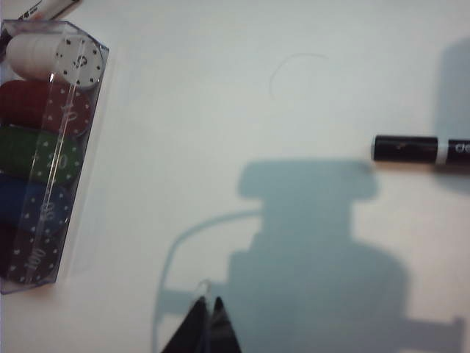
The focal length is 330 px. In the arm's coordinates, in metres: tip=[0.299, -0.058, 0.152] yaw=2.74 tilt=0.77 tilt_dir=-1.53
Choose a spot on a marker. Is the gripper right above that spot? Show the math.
Marker: at (405, 148)
Where the gripper would land: (301, 272)
Gap right in the picture ≈ 0.061 m
Gap up in the picture ≈ 0.069 m
Picture right, in the arm's axes = (cos(yaw), sin(yaw)) = (cos(2.74), sin(2.74)) = (-0.920, 0.391)
Picture up, in the arm's axes = (-sin(yaw), cos(yaw)) = (-0.391, -0.920)
Move = gap right · picture right + gap up · picture up = 0.061 · (-0.920, 0.391) + 0.069 · (-0.391, -0.920) = (-0.083, -0.040) m
Target = tip + move = (0.299, -0.058) + (-0.083, -0.040) = (0.216, -0.098) m
Distance to move = √((-0.083)² + (-0.040)²) = 0.092 m
Lined up (within 0.02 m)? 0.092 ≥ 0.02, so no
